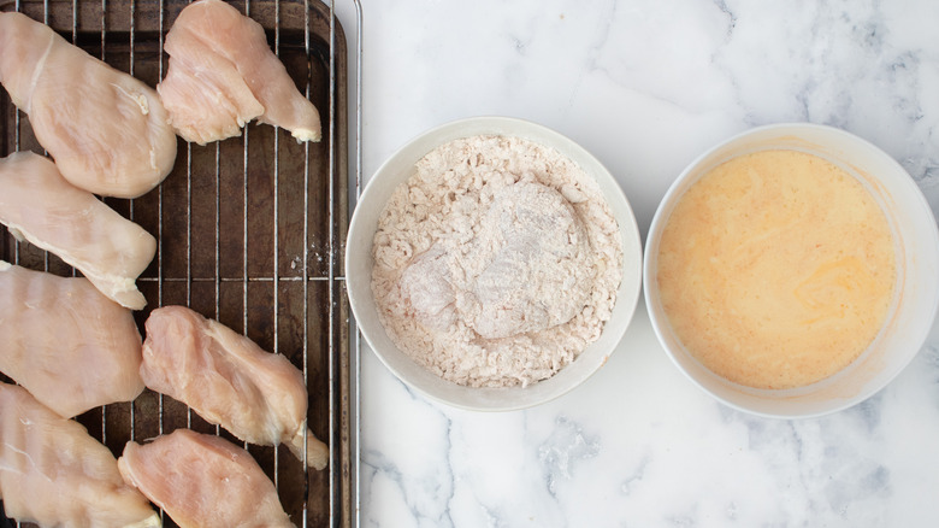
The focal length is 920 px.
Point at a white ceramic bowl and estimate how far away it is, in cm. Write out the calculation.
Position in the image: (365, 264)
Edges: (358, 204), (620, 336)
Size in pixels = √((620 - 358)² + (336 - 204)²) = 293 px
True size ≈ 18.0 cm
Distance from the camera = focal length · true size / size in pixels = 920 · 18.0 / 293 = 56.5 cm
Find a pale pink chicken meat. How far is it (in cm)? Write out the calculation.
Position in the image: (228, 381)
Edges: (146, 323), (326, 446)
Size in pixels = √((326 - 146)² + (446 - 323)²) = 218 px
True size ≈ 13.8 cm
Distance from the camera = focal length · true size / size in pixels = 920 · 13.8 / 218 = 58.2 cm
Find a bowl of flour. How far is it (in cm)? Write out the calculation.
Position in the image: (492, 264)
Edges: (350, 230), (637, 298)
Size in pixels = √((637 - 350)² + (298 - 230)²) = 295 px
True size ≈ 18.1 cm
Distance from the camera = focal length · true size / size in pixels = 920 · 18.1 / 295 = 56.4 cm
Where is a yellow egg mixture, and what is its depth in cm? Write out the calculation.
Position in the image: (775, 269)
Edges: (689, 351), (862, 187)
Size in pixels = √((862 - 689)² + (351 - 187)²) = 238 px
True size ≈ 14.8 cm
Distance from the camera = focal length · true size / size in pixels = 920 · 14.8 / 238 = 57.2 cm
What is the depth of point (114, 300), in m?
0.590
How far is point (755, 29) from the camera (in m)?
0.604
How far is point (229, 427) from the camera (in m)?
0.586
